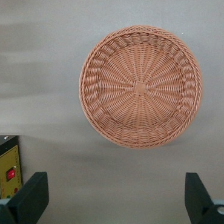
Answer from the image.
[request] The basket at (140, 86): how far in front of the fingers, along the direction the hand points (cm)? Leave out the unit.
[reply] 44.5
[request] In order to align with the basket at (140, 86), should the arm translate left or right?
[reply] right
